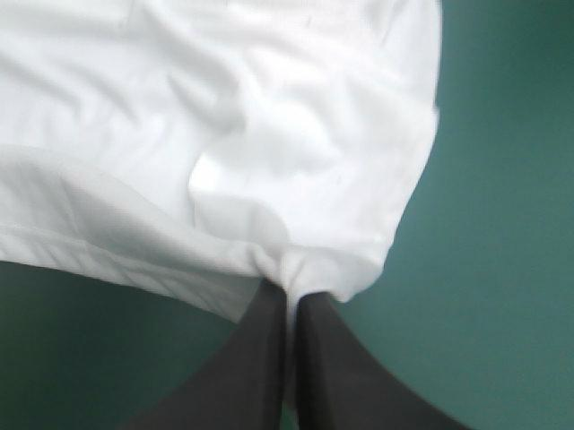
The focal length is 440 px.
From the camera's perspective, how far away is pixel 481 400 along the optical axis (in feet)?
0.777

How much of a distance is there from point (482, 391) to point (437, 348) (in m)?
0.031

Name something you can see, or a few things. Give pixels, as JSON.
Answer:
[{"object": "bunched T-shirt", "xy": [296, 268]}]

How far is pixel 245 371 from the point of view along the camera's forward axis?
75 mm

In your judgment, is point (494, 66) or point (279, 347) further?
point (494, 66)

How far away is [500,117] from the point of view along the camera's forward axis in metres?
0.290

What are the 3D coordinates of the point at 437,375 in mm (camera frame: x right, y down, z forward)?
(81, 98, 240)

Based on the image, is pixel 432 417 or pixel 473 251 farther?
pixel 473 251

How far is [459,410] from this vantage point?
23.5 cm

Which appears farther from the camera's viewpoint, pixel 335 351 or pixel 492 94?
pixel 492 94

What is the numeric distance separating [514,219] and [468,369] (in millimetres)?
93

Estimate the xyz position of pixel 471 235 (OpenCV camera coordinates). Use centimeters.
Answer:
(11.0, 2.4, 26.6)

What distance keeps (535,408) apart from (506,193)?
0.399 feet

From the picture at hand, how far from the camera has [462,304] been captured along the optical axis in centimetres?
25.2

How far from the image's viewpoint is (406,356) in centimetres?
24.2

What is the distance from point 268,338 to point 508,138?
25.5cm

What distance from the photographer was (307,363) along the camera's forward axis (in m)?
0.085

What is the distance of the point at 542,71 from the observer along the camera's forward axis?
30.3 centimetres
